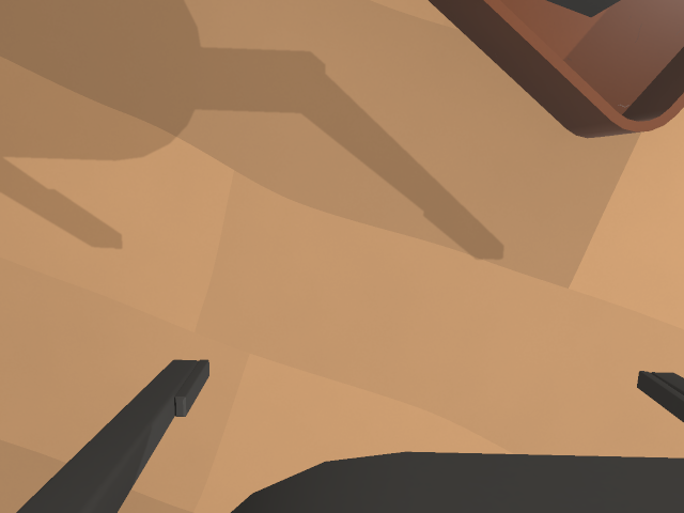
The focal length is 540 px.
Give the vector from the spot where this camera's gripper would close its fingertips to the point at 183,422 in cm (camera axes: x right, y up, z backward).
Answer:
(-7.3, -2.6, -4.4)

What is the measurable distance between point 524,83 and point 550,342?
0.082 meters

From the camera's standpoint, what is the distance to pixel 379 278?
171 mm

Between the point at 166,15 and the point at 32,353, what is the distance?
0.375 ft

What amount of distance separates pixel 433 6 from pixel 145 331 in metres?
0.134

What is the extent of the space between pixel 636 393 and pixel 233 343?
0.135 m

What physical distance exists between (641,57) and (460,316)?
94 mm

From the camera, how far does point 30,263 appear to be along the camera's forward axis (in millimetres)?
169

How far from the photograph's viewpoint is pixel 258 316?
0.173 m

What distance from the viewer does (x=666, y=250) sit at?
0.171 m

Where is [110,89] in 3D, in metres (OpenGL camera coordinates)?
(-0.069, 0.050, -0.161)

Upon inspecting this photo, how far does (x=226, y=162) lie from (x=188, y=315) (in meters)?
0.050

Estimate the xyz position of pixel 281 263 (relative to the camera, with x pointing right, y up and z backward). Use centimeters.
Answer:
(-1.9, -0.2, -17.0)

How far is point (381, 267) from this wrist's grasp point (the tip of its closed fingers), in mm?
46

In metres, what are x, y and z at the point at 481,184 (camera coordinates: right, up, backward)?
(0.043, 0.022, -0.167)

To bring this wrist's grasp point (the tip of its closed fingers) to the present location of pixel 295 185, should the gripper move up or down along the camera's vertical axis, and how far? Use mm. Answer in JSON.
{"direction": "up", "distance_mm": 51}

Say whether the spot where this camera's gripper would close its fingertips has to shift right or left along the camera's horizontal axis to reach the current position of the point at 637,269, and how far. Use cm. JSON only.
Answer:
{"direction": "right", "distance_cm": 7.4}

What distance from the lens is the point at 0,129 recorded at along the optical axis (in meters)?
0.162

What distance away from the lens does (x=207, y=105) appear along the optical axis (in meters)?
0.162

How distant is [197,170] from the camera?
165 millimetres

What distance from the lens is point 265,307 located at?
0.172m

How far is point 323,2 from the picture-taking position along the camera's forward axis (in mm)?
158
